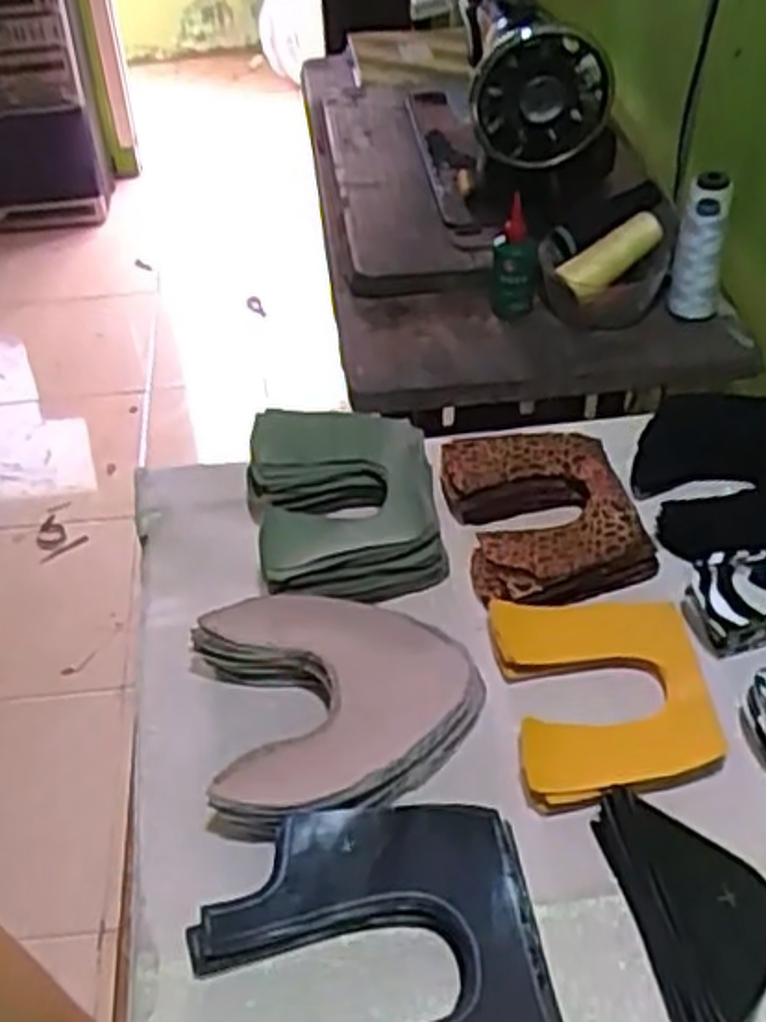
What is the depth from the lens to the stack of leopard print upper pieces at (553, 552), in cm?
82.6
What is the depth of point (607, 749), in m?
0.69
